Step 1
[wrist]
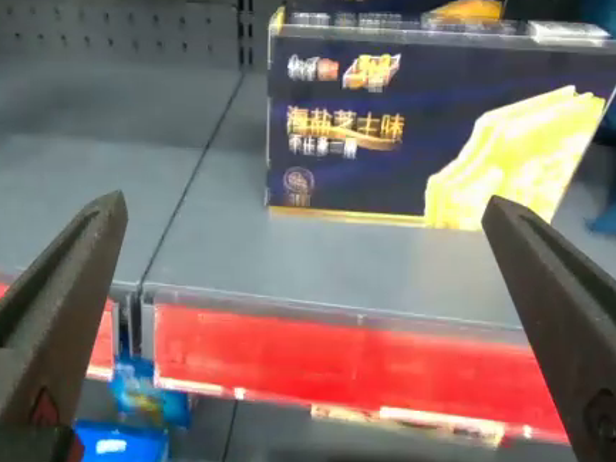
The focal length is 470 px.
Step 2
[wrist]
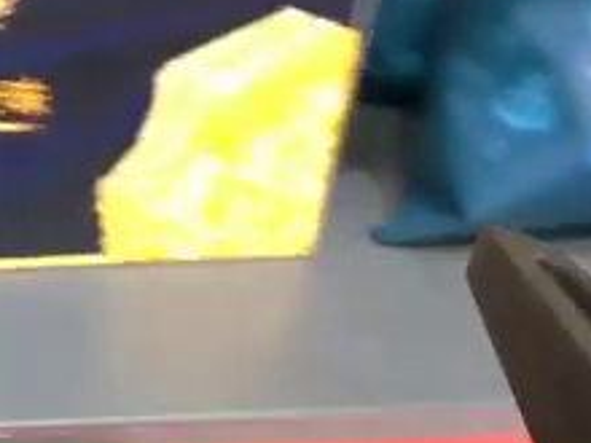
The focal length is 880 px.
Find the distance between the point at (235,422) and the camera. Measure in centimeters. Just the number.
23.3
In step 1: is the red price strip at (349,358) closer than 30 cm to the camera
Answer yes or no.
Yes
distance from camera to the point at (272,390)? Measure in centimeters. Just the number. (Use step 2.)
24.6
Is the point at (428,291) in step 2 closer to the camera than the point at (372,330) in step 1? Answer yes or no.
No
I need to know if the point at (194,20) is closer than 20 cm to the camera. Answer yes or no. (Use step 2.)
No
